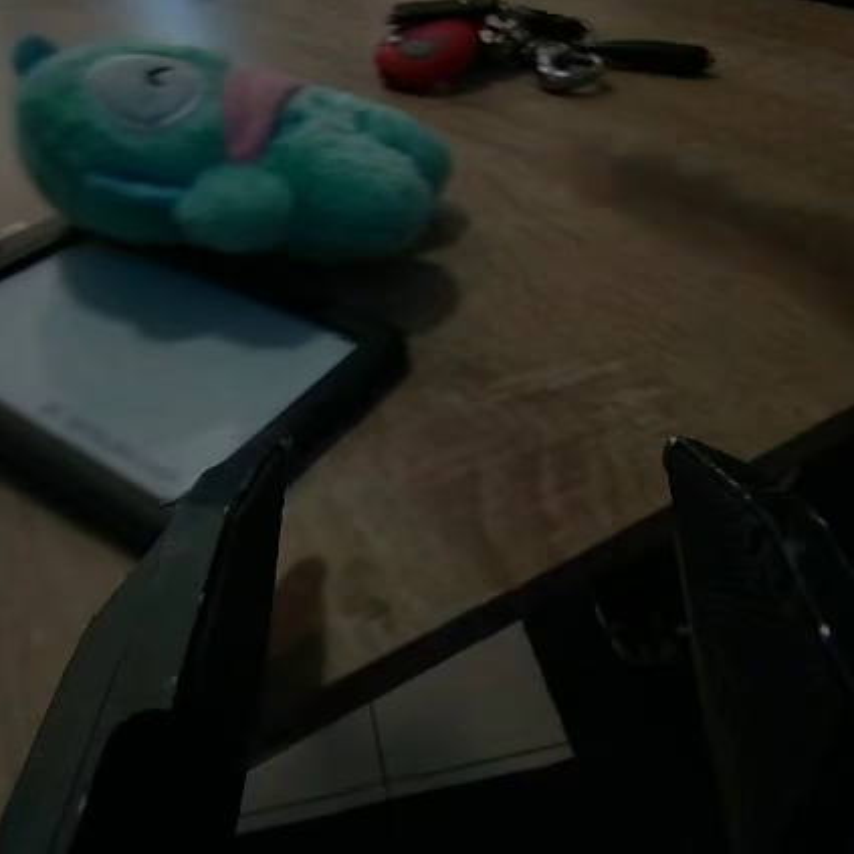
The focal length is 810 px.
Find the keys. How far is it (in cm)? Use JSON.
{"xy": [489, 43], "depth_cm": 33.0}
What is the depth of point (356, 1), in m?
0.452
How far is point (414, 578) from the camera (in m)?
0.126
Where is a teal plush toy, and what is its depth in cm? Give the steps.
Pixel: (227, 148)
Edge pixels: (17, 131), (449, 173)
Size in pixels = √((449 - 17)² + (173 - 131)²) = 434 px
Actual size ≈ 10.0 cm
Depth = focal length × actual size / size in pixels = 810 × 10.0 / 434 = 18.7 cm
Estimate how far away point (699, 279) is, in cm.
19.4
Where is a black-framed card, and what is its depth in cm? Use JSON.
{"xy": [116, 370], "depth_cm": 15.9}
